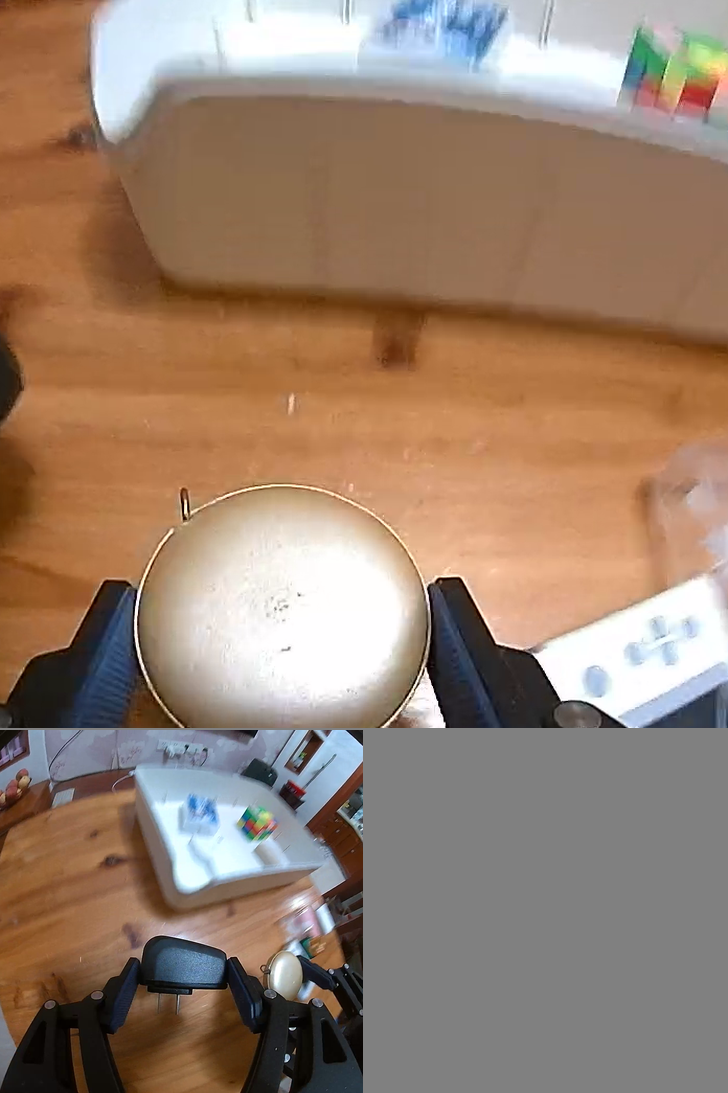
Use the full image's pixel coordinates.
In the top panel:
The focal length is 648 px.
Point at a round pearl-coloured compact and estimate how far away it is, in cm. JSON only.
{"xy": [283, 625], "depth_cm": 10.0}
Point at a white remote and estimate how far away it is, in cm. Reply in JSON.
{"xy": [640, 655], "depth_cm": 11.8}
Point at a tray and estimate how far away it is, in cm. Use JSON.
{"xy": [484, 210], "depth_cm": 15.8}
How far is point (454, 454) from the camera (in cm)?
17.2
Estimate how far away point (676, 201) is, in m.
0.140
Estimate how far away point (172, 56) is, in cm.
20.5
